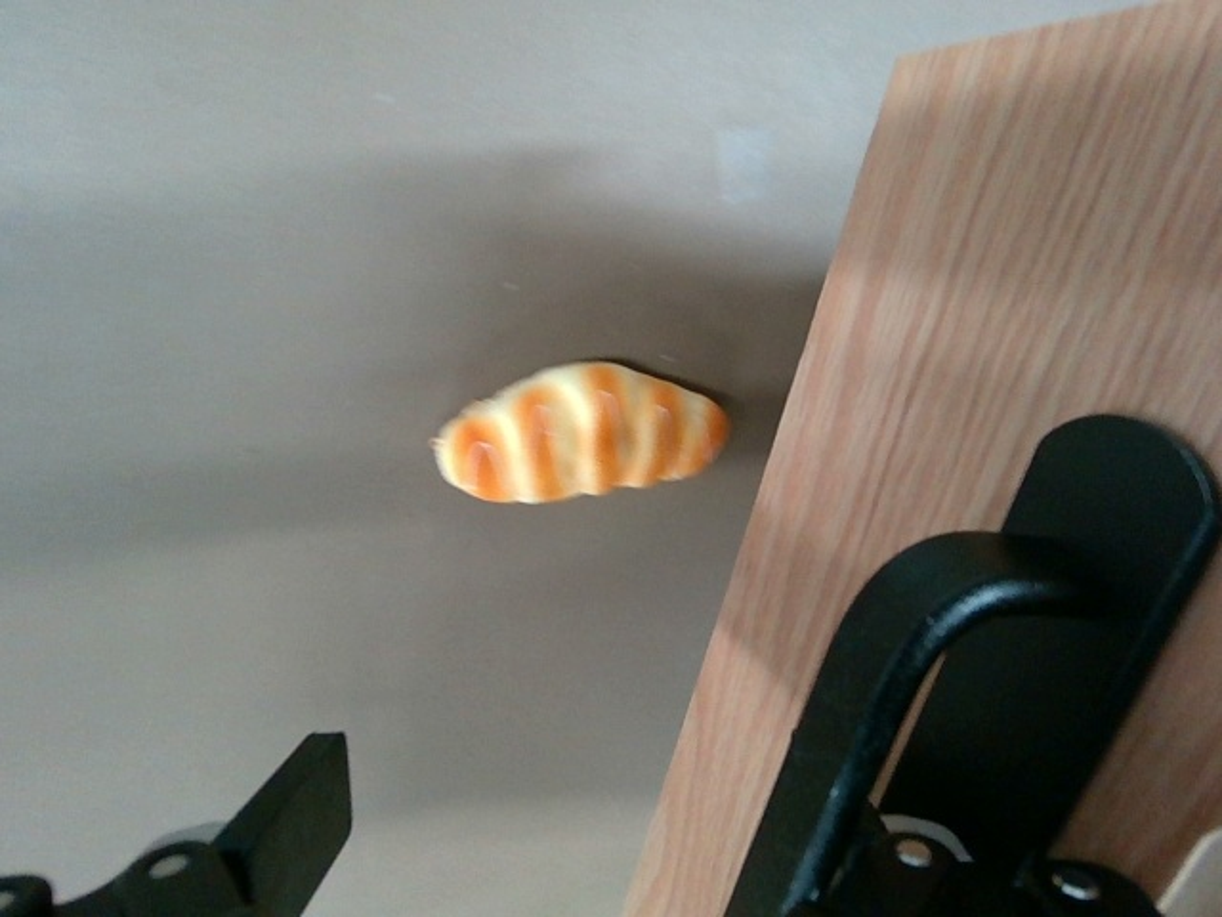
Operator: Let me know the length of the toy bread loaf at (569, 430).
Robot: 13.5 cm.
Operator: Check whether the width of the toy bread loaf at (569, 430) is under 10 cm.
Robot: Yes
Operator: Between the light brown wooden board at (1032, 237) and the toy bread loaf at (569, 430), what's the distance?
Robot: Best guess: 22.0 cm.
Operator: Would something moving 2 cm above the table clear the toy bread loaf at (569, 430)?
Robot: No
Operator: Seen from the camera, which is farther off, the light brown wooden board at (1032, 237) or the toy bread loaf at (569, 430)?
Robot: The more distant is the toy bread loaf.
